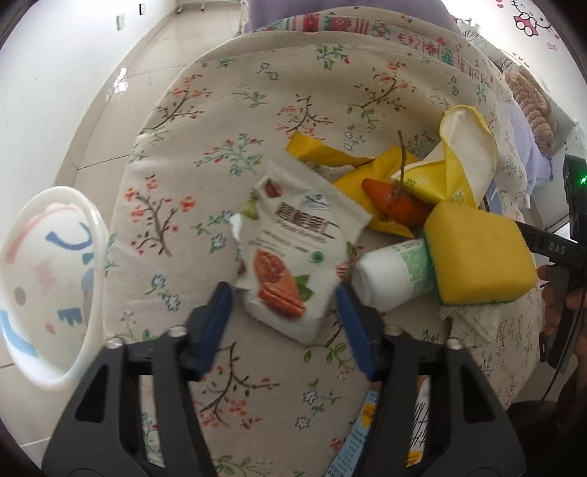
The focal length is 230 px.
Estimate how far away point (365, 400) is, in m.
0.108
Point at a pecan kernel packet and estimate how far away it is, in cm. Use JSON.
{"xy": [298, 272], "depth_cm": 12.1}
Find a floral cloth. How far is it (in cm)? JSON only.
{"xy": [274, 401], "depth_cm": 10.2}
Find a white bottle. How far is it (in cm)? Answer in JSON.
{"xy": [390, 275], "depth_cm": 11.5}
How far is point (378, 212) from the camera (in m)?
0.152
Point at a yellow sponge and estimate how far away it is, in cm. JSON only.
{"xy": [467, 270], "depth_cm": 8.3}
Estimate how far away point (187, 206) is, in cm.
14.0
